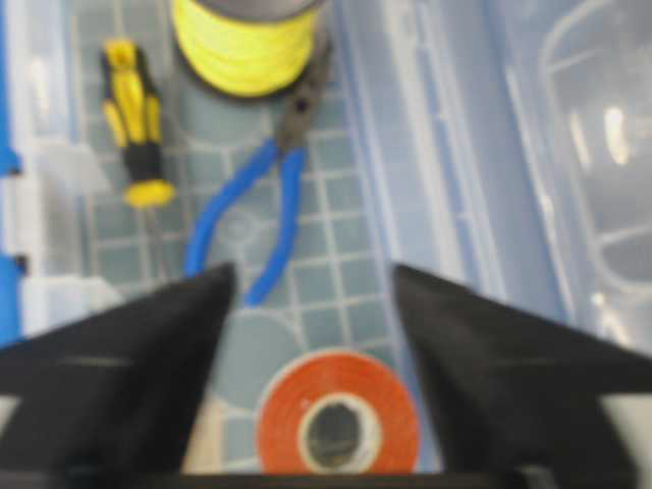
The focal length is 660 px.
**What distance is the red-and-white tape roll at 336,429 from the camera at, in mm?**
334 mm

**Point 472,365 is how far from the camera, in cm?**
9.9 cm

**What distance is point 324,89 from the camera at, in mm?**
386 mm

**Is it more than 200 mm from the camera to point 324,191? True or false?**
True

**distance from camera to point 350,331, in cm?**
35.6 cm

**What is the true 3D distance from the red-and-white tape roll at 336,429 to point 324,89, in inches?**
7.6 in

